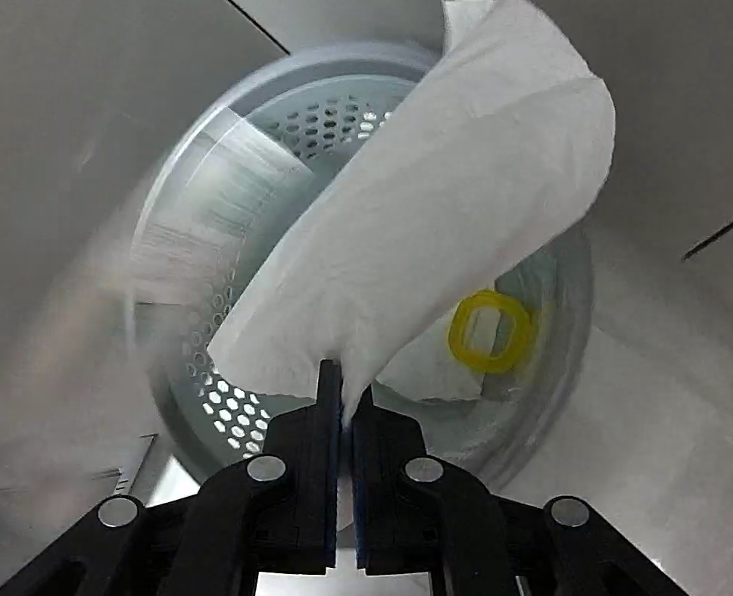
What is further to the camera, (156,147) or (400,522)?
(156,147)

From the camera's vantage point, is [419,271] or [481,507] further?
[419,271]

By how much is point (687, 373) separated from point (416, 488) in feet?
1.169

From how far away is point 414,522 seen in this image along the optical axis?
0.239ft

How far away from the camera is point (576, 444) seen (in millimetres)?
354

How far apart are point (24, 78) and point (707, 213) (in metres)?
0.395

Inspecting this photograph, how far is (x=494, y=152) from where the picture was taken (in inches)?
3.82

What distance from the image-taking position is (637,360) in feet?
1.093

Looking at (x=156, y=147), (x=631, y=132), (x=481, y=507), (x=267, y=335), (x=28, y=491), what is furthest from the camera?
(x=28, y=491)

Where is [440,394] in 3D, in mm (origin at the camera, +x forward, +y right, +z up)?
(327, 53, -69)

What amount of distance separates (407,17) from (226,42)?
0.146m

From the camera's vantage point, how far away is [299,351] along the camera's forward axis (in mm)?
121

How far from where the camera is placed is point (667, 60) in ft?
0.428

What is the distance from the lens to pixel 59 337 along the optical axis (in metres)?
0.316

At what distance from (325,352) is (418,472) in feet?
0.158

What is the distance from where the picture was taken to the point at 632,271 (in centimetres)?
31.7

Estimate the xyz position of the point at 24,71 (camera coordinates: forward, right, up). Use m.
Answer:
(0.186, -0.191, 0.125)

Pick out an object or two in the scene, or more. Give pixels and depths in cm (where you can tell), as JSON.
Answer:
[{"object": "carton", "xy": [216, 202], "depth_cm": 27.4}, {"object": "white paper towel", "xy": [457, 194]}, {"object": "yellow ring", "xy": [491, 332]}]
